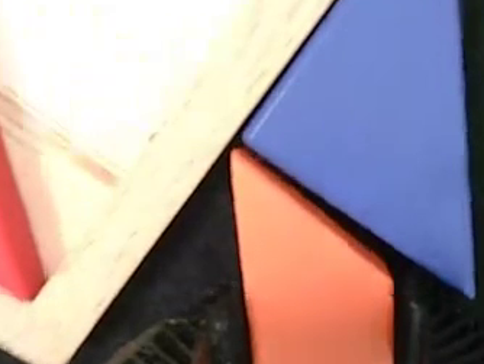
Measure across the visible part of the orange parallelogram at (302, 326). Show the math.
Physical size ≈ 2.6 cm
Edges: (249, 332), (393, 316)
Size in the image = √((393 - 249)² + (332 - 316)²) = 145 px
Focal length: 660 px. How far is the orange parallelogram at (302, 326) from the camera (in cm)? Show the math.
Distance = focal length × physical size / size in the image = 660 × 2.6 / 145 = 11.8 cm
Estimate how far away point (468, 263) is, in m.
0.114
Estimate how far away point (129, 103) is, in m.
0.105
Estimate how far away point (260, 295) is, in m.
0.116
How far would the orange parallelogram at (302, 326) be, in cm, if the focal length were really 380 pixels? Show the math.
Distance = focal length × physical size / size in the image = 380 × 2.6 / 145 = 6.8 cm
